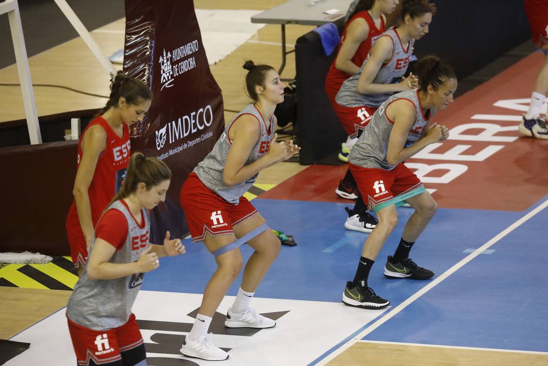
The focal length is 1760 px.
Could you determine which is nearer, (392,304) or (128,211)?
(128,211)

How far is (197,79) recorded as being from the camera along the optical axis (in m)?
13.6

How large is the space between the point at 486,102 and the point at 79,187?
1160 centimetres

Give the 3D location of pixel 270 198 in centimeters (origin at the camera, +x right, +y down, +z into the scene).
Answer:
(-3, 13, 1513)

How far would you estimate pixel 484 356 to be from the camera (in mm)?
9521

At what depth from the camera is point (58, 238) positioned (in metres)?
12.7

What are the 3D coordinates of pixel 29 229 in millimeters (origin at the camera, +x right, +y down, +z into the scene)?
(-1771, 334, 12754)

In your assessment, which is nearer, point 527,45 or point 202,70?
point 202,70

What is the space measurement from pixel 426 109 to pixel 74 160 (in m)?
2.88

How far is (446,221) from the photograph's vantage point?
1380cm

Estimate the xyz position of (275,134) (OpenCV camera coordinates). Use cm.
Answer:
(1, -26, 954)

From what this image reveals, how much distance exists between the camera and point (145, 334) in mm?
10351

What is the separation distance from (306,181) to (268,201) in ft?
3.23

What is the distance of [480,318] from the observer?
413 inches

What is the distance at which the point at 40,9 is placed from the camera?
1265 inches

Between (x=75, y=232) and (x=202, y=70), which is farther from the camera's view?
(x=202, y=70)

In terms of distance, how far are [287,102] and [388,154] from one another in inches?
298

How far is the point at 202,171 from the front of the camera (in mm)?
9897

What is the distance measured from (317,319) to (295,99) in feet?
25.8

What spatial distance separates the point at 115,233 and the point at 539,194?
795cm

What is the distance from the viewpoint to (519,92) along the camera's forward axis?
2099 centimetres

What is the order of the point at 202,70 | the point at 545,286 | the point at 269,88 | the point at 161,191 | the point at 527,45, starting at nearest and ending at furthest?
1. the point at 161,191
2. the point at 269,88
3. the point at 545,286
4. the point at 202,70
5. the point at 527,45

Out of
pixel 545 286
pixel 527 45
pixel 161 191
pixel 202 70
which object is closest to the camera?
pixel 161 191
